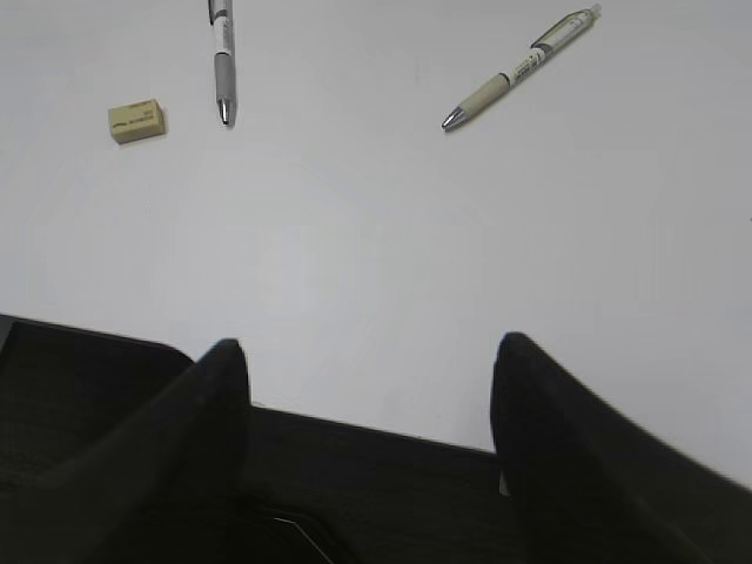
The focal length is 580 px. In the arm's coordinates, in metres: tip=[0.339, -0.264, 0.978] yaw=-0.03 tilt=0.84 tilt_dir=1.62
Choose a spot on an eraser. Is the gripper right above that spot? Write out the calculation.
Eraser: pixel (136, 120)
Spot straight below the gripper: (411, 493)
Error right in the image ≈ -0.165 m
Error up in the image ≈ 0.210 m
Image right, in the arm's axes = (cos(yaw), sin(yaw)) = (cos(-0.03), sin(-0.03)) = (1.000, -0.030)
Image up, in the arm's axes = (-sin(yaw), cos(yaw)) = (0.030, 1.000)
Move = error right × image right + error up × image up = -0.165 × (1.000, -0.030) + 0.210 × (0.030, 1.000) = (-0.159, 0.215) m
Target = tip + move = (0.339, -0.264) + (-0.159, 0.215) = (0.180, -0.049) m
Distance to move = √((-0.159)² + 0.215²) = 0.267 m
Lined up (within 0.02 m)? 0.267 ≥ 0.02, so no
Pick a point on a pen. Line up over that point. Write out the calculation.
Pen: pixel (524, 65)
Spot straight below the gripper: (411, 493)
Error right in the image ≈ 0.090 m
Error up in the image ≈ 0.245 m
Image right, in the arm's axes = (cos(yaw), sin(yaw)) = (cos(-0.03), sin(-0.03)) = (1.000, -0.030)
Image up, in the arm's axes = (-sin(yaw), cos(yaw)) = (0.030, 1.000)
Move = error right × image right + error up × image up = 0.090 × (1.000, -0.030) + 0.245 × (0.030, 1.000) = (0.097, 0.242) m
Target = tip + move = (0.339, -0.264) + (0.097, 0.242) = (0.436, -0.022) m
Distance to move = √(0.097² + 0.242²) = 0.261 m
Lined up already (within 0.02 m)? 0.261 ≥ 0.02, so no
